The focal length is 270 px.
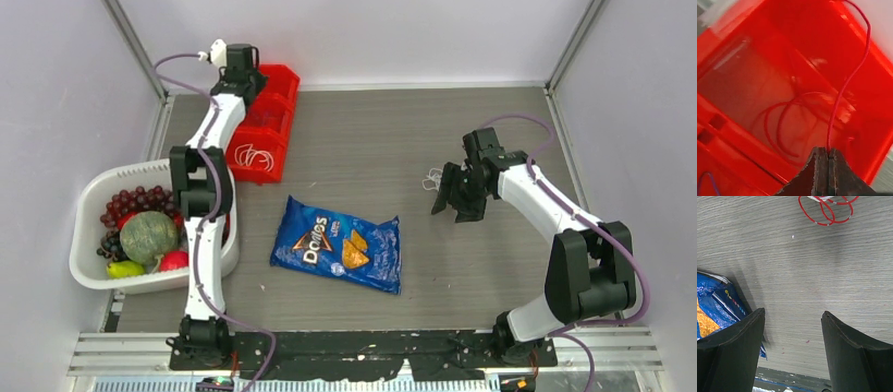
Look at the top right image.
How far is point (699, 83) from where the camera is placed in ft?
0.717

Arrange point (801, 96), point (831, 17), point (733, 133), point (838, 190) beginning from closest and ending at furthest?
1. point (838, 190)
2. point (733, 133)
3. point (831, 17)
4. point (801, 96)

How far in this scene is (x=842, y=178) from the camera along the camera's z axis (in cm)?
9.6

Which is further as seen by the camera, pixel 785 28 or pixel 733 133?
pixel 785 28

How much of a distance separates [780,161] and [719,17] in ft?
0.276

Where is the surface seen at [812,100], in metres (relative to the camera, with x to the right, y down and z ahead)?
(0.017, 0.003, 0.255)

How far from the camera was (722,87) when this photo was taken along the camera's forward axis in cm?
22.5

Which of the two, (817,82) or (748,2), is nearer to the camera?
(748,2)

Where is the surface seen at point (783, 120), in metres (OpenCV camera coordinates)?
(-0.010, 0.020, 0.241)

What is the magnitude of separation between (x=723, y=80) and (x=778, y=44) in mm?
56

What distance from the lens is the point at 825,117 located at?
25.8 centimetres

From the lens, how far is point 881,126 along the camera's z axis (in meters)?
0.243

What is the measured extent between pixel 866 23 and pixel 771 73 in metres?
0.093

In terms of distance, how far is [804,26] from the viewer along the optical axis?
0.691ft

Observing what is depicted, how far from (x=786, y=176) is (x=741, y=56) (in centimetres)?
11.9

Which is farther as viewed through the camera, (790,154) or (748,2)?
(790,154)

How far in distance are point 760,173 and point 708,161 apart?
0.080m

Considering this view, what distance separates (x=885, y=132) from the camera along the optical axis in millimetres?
238

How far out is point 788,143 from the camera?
9.44 inches

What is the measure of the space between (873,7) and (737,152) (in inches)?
5.08

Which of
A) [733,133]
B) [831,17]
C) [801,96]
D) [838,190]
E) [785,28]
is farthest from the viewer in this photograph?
[801,96]

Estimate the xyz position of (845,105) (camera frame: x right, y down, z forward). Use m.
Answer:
(0.051, 0.007, 0.264)

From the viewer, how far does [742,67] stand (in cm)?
23.3
